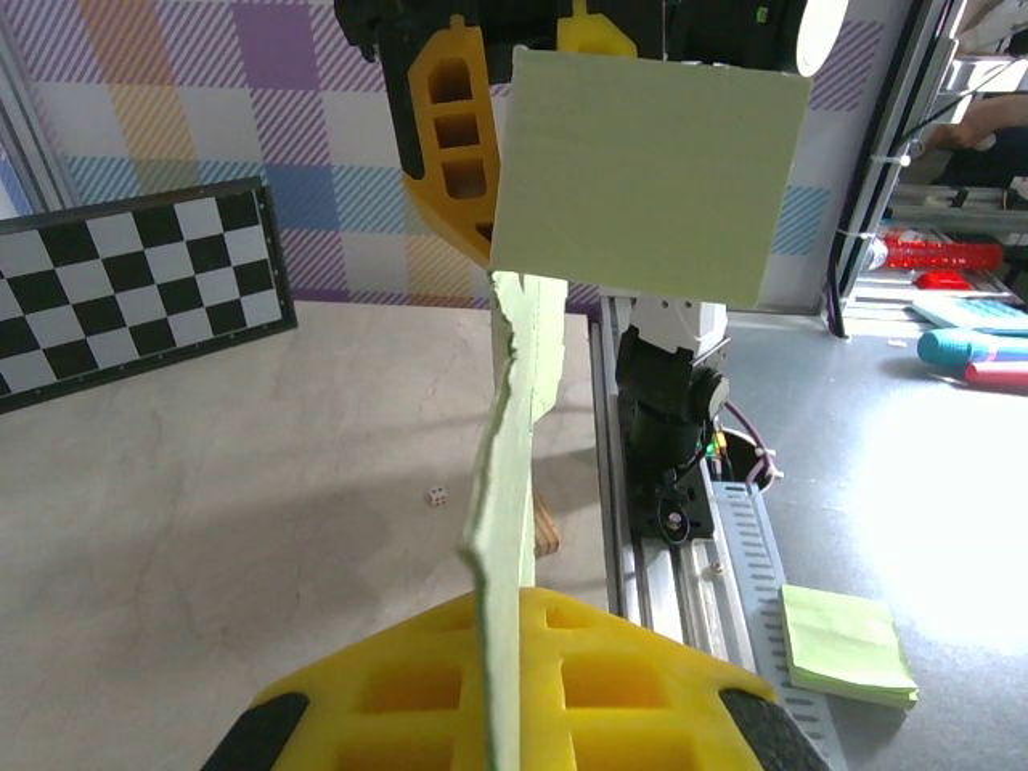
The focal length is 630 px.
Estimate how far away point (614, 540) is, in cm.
53.3
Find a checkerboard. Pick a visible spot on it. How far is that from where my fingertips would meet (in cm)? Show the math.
Where the fingertips would meet: at (510, 626), depth ≈ 9.3 cm
Checkerboard: at (116, 289), depth ≈ 64.6 cm
Ahead = object depth − fingertip depth = 64.6 − 9.3 = 55.3 cm
Right of the fingertips ≈ -40.2 cm
Down from the fingertips ≈ -13.6 cm
Straight-line distance = √(ahead² + right² + down²) = √(55.3² + (-40.2)² + (-13.6)²) = 69.7 cm
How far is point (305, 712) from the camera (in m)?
0.060
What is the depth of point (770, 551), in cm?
52.5
